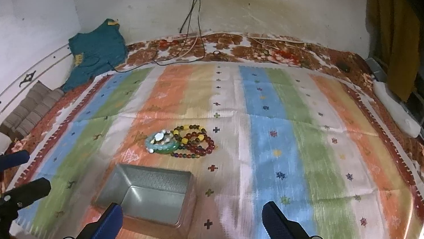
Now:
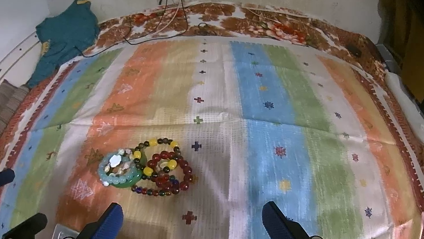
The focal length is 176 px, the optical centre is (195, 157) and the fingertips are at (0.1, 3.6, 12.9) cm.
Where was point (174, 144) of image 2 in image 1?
[201, 127]
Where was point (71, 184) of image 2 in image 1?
[121, 151]
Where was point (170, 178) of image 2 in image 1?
[198, 147]
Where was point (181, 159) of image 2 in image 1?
[206, 136]
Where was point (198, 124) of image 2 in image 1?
[217, 118]
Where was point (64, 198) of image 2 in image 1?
[114, 160]
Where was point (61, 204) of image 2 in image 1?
[110, 164]
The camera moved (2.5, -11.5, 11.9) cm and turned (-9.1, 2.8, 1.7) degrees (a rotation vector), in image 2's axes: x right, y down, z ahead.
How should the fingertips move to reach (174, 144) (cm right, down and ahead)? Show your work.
Same point in image 1: (201, 127)
Lens distortion: small
Without the rotation = (201, 127) rotated by (9.1, -2.8, -1.7) degrees = (191, 97)
Disparity in y = 97 − 144 = -47 px
Pixels from centre = 97 − 157 = -60 px
Depth = (focal length × move down − pixels from centre × move ahead) ÷ disparity = (176 × (-11.5) − (-60) × 11.9) ÷ (-47) = (-2024 − (-714)) ÷ (-47) = -1310 ÷ (-47) = 27.9 cm
Right of the camera = (x − centre x) × depth ÷ focal length = (174 − 195) × 27.9 ÷ 176 = -3.3 cm
Down from the camera = (y − centre y) × depth ÷ focal length = (144 − 157) × 27.9 ÷ 176 = -2.1 cm
Offset = (right, down, depth) − fingertips = (-3.3, -2.1, 27.9) − (0.1, 3.6, 12.9) = (-3.4, -5.7, 15.0) cm
Between the fingers? no
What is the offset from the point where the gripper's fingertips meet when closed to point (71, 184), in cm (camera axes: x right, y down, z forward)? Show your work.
Same point in image 1: (121, 151)
Lens distortion: too large to triangulate
Depth by eye ≈ 25.8 cm
Right of the camera ≈ -22.4 cm
Down from the camera ≈ 4.8 cm
Offset = (right, down, depth) − fingertips = (-22.4, 4.8, 25.8) − (0.1, 3.6, 12.9) = (-22.5, 1.2, 12.9) cm
Between the fingers? no
